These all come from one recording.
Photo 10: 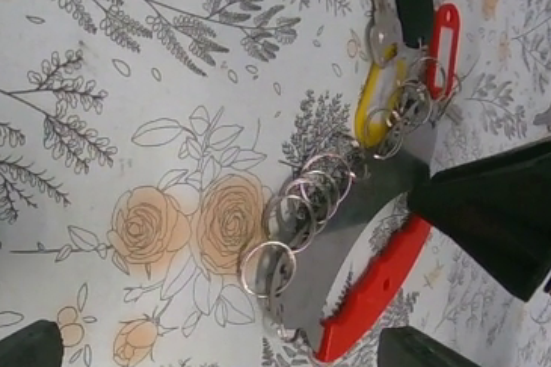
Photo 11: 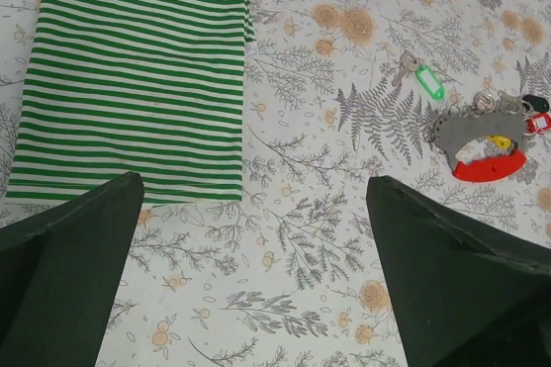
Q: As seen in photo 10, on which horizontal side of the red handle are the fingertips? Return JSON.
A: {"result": "left"}
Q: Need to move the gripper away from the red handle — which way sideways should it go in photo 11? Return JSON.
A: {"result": "left"}
